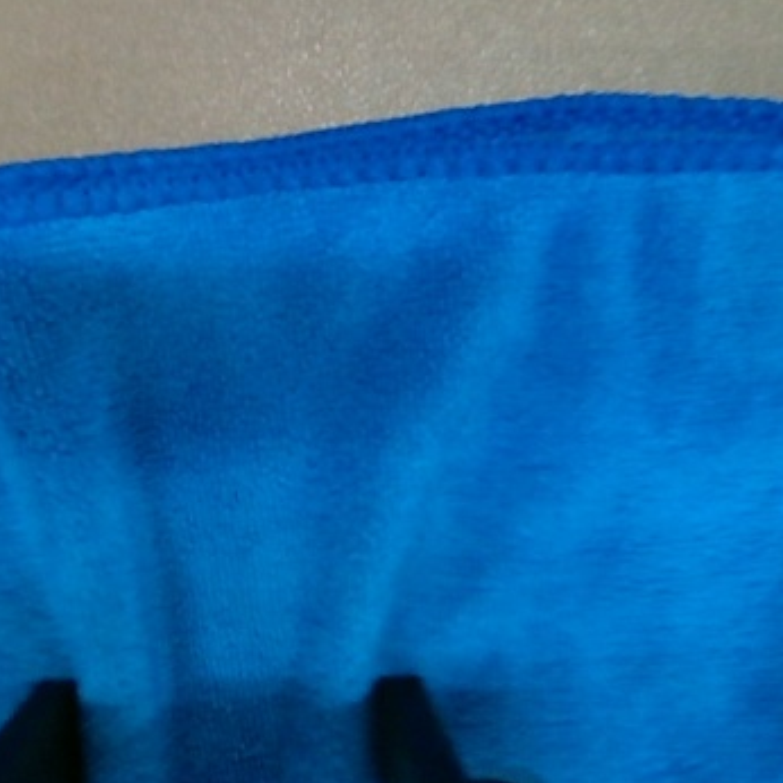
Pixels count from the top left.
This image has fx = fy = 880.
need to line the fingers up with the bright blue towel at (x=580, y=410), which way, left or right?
right
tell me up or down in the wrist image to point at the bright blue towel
up
